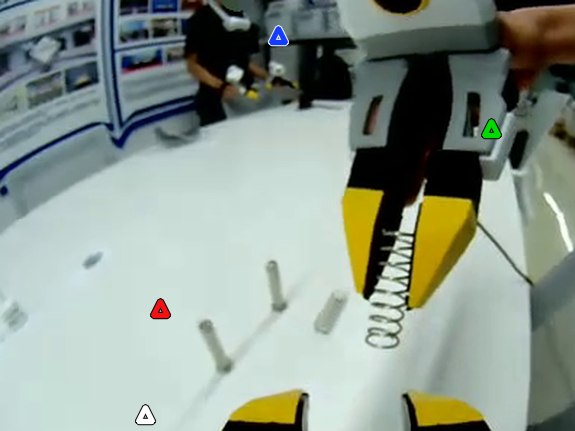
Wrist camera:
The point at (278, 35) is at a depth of 250 cm.
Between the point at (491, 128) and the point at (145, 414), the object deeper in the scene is the point at (145, 414).
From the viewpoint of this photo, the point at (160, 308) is 33 cm away.
